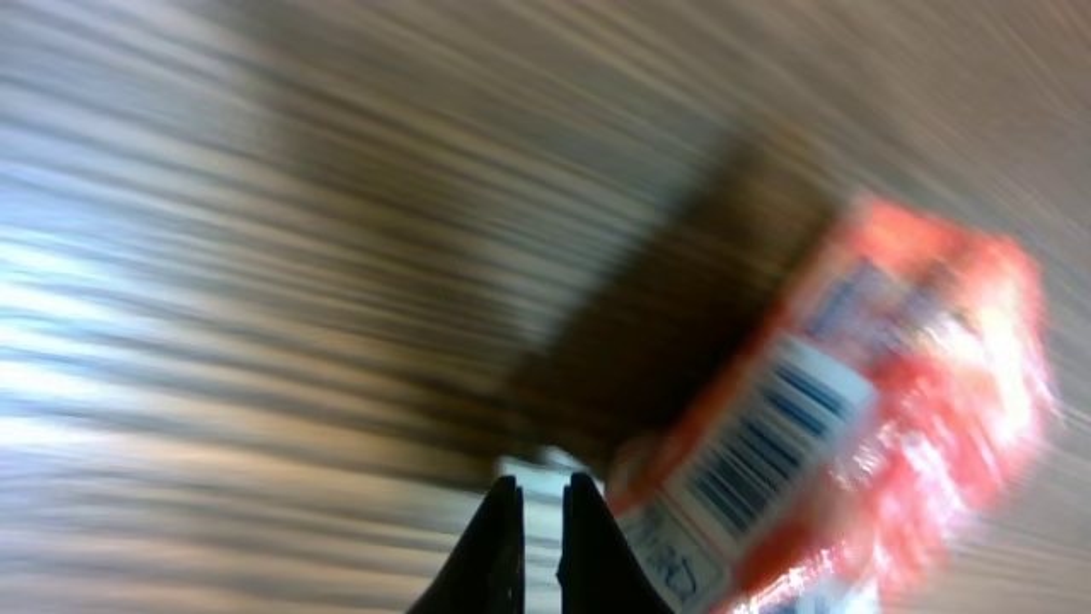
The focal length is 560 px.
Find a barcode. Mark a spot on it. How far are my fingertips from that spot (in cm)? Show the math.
Where the fingertips would meet: pixel (541, 505), depth: about 9.5 cm
Barcode: pixel (796, 410), depth: about 9.3 cm
Ahead = object depth - fingertip depth = 9.3 - 9.5 = -0.2 cm
Right of the fingertips: about 4.3 cm
Down from the fingertips: about -1.7 cm
Total distance = sqrt(ahead^2 + right^2 + down^2) = sqrt((-0.2)^2 + 4.3^2 + (-1.7)^2) = 4.6 cm
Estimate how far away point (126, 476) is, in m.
0.078
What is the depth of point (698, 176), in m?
0.089
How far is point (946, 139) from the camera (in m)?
0.104
